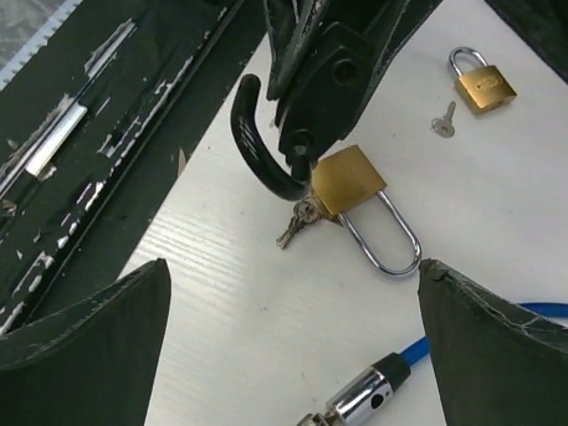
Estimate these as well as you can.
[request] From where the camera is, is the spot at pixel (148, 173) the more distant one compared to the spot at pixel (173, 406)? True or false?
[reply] True
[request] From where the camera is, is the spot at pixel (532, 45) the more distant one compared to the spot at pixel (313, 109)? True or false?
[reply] True
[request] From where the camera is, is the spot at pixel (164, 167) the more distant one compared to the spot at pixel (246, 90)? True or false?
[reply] True
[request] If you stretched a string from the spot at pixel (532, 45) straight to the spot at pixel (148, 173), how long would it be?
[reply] Around 41.3 centimetres.
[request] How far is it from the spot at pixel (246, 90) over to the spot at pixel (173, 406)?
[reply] Just about 23.0 centimetres.
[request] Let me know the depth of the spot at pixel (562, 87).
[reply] Looks like 48.7 centimetres.
